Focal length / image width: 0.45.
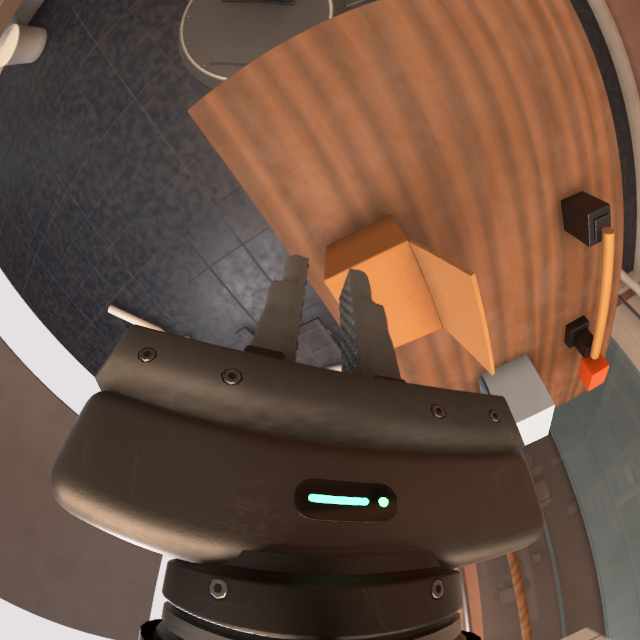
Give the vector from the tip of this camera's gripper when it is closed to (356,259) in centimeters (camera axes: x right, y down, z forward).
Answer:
(3.7, -4.3, 15.1)

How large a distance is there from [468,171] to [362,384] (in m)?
0.37

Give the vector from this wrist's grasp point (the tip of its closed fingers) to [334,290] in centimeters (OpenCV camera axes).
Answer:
(1.3, -1.0, 16.1)

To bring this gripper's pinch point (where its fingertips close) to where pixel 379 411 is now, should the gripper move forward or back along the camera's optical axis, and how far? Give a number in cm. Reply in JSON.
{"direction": "back", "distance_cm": 8.9}

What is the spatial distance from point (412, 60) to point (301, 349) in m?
1.44

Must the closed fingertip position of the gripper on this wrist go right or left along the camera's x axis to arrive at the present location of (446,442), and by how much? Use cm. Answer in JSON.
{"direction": "right", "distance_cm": 2.7}

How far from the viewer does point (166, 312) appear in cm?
147.3

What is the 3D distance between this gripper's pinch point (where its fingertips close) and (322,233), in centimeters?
24.3

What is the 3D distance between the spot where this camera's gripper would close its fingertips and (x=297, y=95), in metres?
0.27

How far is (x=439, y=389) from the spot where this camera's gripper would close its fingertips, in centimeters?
9.4

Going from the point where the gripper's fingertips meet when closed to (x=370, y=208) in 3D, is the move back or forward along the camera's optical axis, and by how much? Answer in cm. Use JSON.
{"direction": "forward", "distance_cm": 19.9}

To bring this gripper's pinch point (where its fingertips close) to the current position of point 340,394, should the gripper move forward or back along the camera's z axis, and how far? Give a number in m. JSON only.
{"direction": "back", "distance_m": 0.088}

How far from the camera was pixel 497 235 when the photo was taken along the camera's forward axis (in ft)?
1.17

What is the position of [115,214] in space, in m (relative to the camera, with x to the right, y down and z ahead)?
(-1.026, -0.529, 1.114)

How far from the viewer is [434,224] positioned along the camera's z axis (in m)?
0.36

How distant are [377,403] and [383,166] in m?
0.34

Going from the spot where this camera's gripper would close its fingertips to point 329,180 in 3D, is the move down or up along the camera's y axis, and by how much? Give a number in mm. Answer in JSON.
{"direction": "up", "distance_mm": 153}

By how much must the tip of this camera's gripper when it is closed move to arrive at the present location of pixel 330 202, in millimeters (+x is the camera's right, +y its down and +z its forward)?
(11, -129, 197)

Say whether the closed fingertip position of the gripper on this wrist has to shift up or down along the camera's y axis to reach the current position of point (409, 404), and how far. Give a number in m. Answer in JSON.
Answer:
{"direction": "down", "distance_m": 0.043}

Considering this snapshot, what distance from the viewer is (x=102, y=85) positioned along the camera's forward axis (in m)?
0.71
